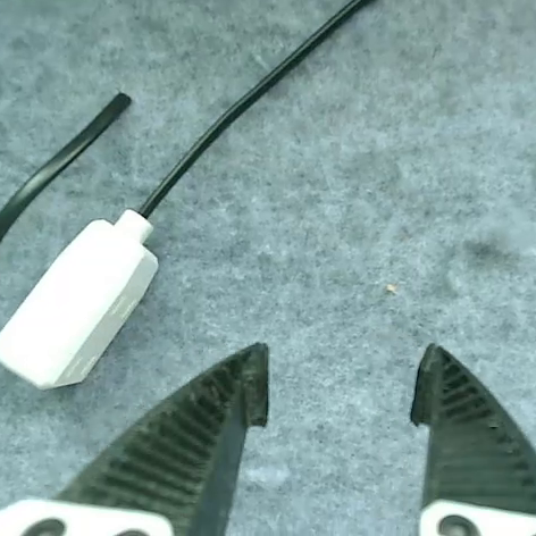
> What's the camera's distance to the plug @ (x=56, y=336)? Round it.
Close to 0.14 m.
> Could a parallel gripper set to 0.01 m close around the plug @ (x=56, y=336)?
no
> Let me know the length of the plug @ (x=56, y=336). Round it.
0.06 m end to end.
